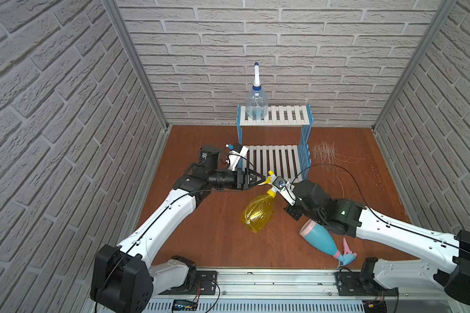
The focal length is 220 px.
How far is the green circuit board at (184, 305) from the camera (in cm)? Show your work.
Edge pixels: (172, 305), (197, 305)
Physical size ≈ 8.6 cm
Size in pixels = 197 − 172 = 25 px
Depth = focal length × physical size ÷ size in pixels = 220 × 8.6 ÷ 25 = 75.7 cm
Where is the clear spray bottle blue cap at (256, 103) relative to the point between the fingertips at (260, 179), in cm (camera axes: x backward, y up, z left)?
-15.0, 28.0, 1.5
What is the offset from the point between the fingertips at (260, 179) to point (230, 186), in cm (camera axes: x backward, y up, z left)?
6.1, -1.4, 9.4
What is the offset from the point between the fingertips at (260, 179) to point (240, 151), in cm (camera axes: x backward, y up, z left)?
2.9, 9.1, 6.4
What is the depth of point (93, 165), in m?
0.736
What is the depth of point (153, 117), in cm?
116.4
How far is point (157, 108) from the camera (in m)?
1.152
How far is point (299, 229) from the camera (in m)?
0.856
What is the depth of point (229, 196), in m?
0.958
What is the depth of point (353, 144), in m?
1.160
